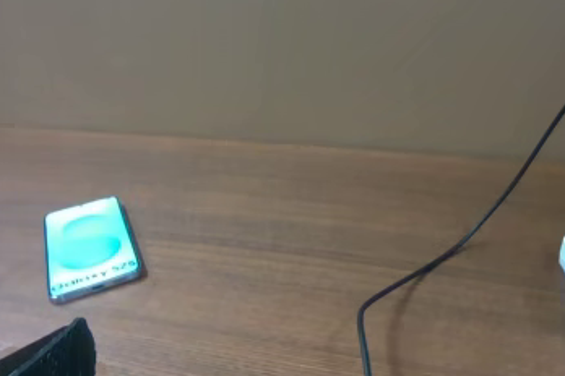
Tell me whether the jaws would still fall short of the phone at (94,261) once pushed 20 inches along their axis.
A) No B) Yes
A) No
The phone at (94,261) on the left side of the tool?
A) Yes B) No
A) Yes
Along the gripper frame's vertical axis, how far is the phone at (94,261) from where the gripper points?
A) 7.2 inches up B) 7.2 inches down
B) 7.2 inches down
